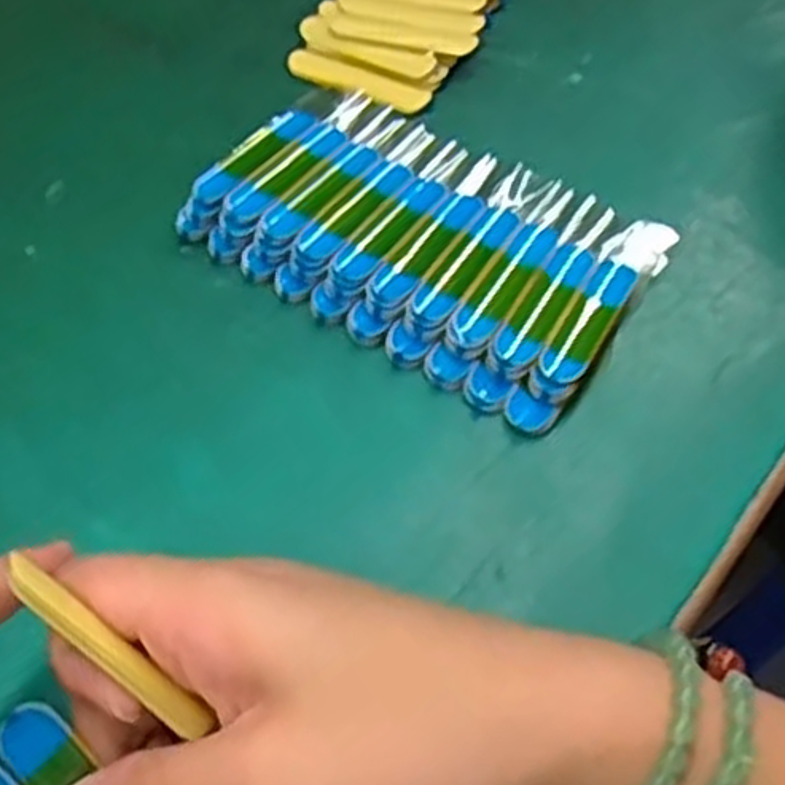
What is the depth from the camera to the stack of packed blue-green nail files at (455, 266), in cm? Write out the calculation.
Edges: (249, 135), (609, 341)
Actual size across the view ~ 14.9 cm
Size in pixels = sqrt((609 - 249)**2 + (341 - 135)**2) = 415 px
Focal length ~ 1120 px
Distance = focal length * actual size / size in pixels = 1120 * 14.9 / 415 = 40.2 cm
